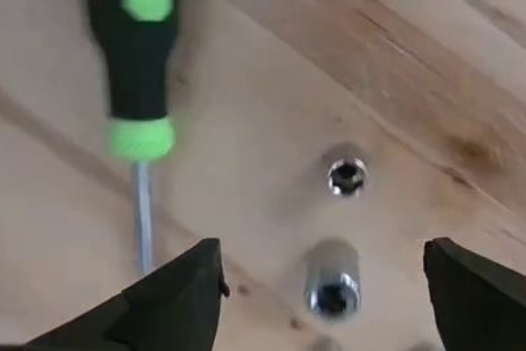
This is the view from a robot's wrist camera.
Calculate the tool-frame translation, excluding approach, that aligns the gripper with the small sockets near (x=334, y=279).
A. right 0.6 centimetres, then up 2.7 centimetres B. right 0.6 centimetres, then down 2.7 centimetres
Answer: B. right 0.6 centimetres, then down 2.7 centimetres
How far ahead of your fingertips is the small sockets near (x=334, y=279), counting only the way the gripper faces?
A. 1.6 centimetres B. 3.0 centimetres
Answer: B. 3.0 centimetres
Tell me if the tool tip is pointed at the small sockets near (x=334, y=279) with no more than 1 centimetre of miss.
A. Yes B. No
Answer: B. No
